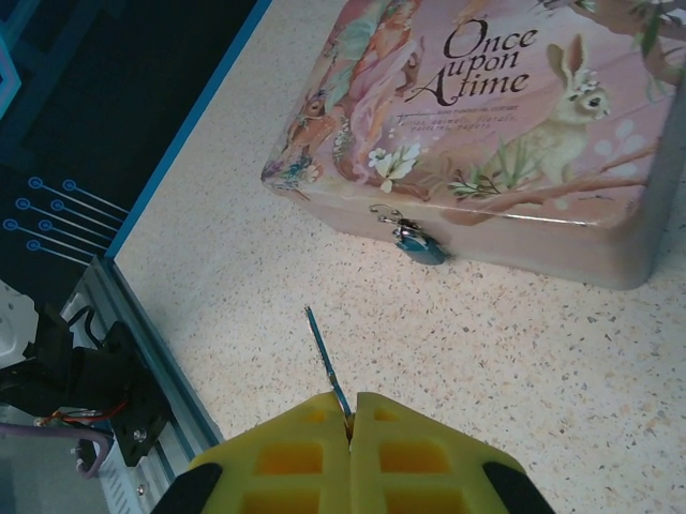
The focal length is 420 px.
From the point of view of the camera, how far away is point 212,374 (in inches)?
15.91

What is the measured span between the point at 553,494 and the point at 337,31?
342 mm

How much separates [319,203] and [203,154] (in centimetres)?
38.6

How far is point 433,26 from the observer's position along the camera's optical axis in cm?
26.3

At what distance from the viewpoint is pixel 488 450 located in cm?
6.7

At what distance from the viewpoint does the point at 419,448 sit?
0.07 metres

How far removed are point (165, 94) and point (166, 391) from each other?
497 millimetres

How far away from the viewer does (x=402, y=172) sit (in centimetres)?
23.4

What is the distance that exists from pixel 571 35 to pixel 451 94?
6.2 centimetres

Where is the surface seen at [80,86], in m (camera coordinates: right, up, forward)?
(-0.392, 0.261, 0.617)

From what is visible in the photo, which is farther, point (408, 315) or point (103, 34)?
point (103, 34)

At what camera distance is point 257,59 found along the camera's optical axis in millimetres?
611

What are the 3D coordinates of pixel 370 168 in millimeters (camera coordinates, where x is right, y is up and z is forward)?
(15, 55, 251)

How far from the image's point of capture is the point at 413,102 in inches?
9.81

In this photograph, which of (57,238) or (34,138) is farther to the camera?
(57,238)

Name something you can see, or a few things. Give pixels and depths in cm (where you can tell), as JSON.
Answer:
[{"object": "padlock", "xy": [413, 241], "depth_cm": 26.5}, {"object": "single dark key", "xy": [321, 344]}]

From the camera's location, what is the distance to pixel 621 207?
0.16 m

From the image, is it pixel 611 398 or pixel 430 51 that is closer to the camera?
pixel 611 398
